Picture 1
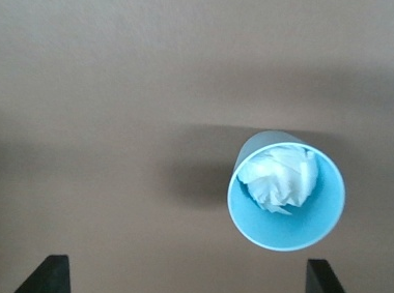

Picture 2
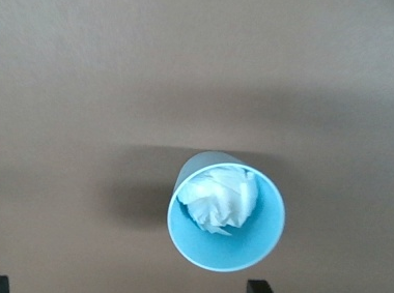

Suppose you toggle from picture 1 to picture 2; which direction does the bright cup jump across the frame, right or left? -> left
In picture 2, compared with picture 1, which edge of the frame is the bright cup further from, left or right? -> right
